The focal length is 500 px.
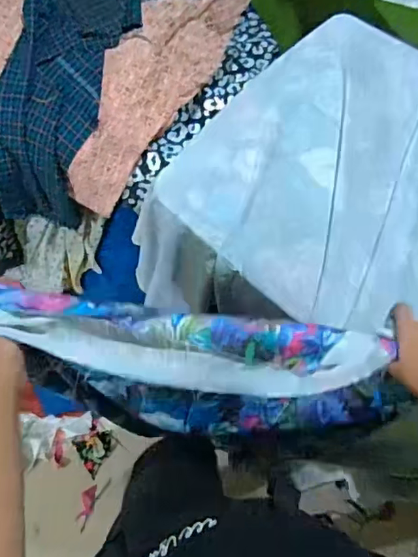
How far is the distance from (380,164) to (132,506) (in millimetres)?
626

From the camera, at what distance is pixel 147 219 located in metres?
0.780

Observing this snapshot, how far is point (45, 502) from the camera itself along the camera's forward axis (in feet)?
3.978

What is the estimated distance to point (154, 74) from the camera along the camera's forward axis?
850 millimetres

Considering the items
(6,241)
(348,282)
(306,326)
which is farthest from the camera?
(6,241)

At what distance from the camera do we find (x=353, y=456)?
122.2cm

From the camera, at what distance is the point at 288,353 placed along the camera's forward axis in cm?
55.4

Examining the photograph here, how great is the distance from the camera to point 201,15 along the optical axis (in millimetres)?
935

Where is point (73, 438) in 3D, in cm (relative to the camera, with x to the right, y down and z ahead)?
(-33.9, 39.9, 125.7)

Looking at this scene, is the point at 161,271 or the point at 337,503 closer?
the point at 161,271

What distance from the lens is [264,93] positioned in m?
0.762

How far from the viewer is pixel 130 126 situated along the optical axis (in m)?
0.831

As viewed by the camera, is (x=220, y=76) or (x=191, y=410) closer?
(x=191, y=410)

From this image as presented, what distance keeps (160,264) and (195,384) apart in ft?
1.047

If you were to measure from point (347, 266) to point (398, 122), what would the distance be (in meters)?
0.253

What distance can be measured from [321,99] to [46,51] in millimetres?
457

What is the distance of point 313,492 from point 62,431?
0.630 m

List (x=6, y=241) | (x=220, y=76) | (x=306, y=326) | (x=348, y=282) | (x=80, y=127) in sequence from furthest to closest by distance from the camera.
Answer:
(x=6, y=241) > (x=220, y=76) > (x=80, y=127) > (x=348, y=282) > (x=306, y=326)

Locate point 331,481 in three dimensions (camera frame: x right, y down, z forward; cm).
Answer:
(29.1, 48.4, 121.5)

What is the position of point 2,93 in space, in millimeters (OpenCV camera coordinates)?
(-352, -314, 844)

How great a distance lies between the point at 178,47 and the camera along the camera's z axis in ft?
2.981

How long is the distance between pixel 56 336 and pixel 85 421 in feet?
2.726

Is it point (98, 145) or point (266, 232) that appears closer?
point (266, 232)
